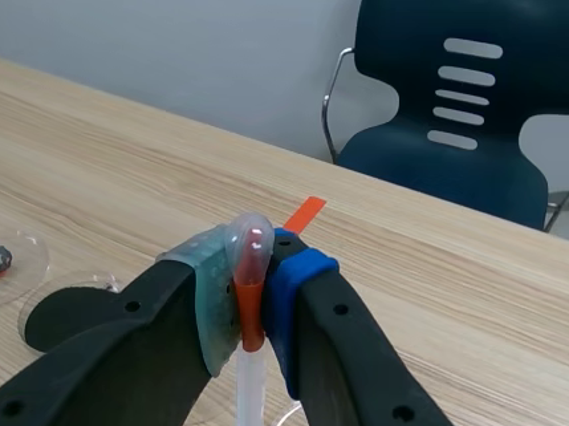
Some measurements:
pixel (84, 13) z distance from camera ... 102.9 cm.
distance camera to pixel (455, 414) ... 35.7 cm.
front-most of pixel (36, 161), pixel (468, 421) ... Pixel (468, 421).
